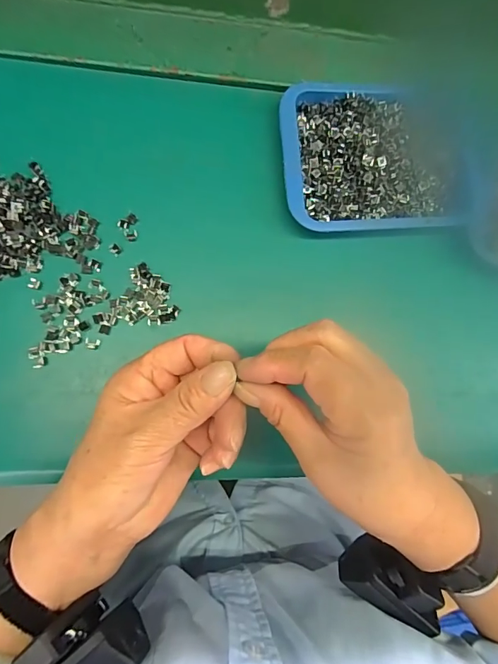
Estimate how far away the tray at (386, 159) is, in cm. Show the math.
Edges: (282, 165), (467, 166)
Physical size ≈ 14.6 cm
Size in pixels = √((467 − 282)² + (166 − 165)²) = 185 px
Focal length ≈ 420 px
Distance from the camera = focal length × physical size / size in pixels = 420 × 14.6 / 185 = 33.1 cm
